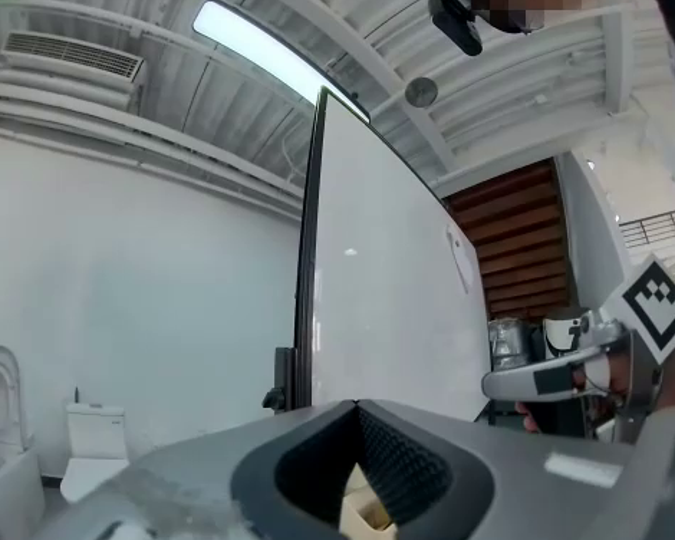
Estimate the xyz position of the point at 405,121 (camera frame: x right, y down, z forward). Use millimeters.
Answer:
(534, -1206, 1526)

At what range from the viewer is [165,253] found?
1.531m

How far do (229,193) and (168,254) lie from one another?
31.77 inches

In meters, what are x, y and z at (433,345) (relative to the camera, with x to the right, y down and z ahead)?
(0.236, 0.185, 0.486)

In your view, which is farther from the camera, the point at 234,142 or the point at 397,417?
the point at 234,142

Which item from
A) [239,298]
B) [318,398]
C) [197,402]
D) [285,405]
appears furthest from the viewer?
[239,298]

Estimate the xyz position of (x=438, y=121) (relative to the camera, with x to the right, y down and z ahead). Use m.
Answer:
(0.798, -1.215, 1.475)

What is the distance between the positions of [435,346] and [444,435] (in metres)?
0.510

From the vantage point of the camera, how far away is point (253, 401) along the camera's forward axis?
163.1 cm

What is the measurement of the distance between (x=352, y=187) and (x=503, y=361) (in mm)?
2855

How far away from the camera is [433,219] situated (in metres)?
0.697

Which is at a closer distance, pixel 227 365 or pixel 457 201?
pixel 227 365

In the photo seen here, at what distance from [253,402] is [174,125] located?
8.293 ft

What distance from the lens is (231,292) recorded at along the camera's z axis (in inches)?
72.75

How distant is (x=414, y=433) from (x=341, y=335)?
23.1 centimetres

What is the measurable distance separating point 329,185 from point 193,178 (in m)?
2.081

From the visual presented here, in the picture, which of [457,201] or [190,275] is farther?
[457,201]

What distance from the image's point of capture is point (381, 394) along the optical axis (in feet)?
1.041

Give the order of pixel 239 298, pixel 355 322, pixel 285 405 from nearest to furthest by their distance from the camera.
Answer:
pixel 285 405 → pixel 355 322 → pixel 239 298

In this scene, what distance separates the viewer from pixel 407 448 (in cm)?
6.0

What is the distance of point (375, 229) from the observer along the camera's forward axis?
41.6 centimetres

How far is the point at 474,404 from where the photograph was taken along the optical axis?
671mm

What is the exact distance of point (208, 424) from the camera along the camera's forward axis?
131.4 centimetres
